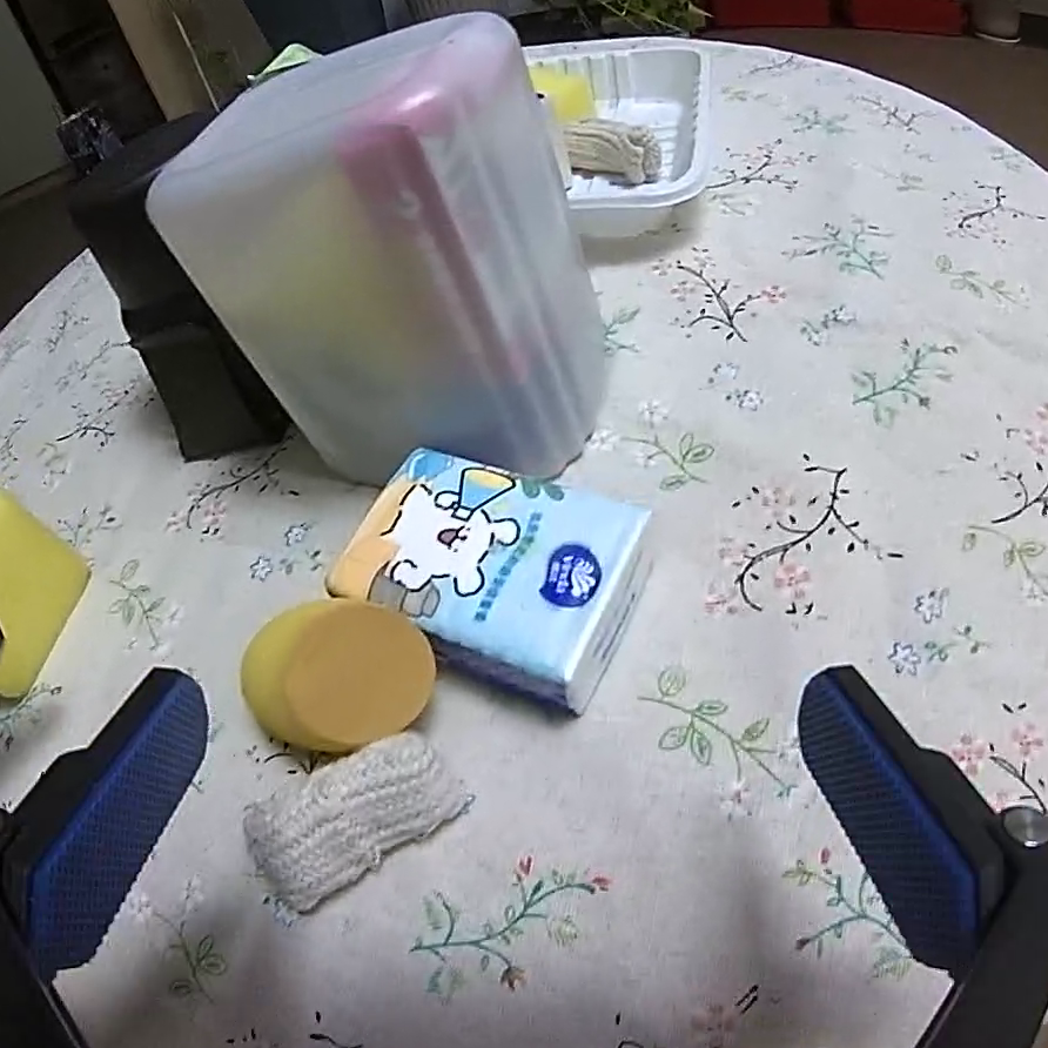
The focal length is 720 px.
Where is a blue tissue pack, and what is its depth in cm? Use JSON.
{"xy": [511, 582], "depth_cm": 17.4}
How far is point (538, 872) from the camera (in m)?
0.151
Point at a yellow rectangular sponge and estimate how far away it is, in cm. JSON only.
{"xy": [0, 588], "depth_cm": 21.3}
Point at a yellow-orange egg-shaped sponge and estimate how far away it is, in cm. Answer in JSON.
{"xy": [341, 676], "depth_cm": 16.2}
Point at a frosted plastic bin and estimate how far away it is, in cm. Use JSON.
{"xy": [382, 253], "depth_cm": 16.7}
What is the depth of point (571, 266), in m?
0.210
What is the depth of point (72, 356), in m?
0.373
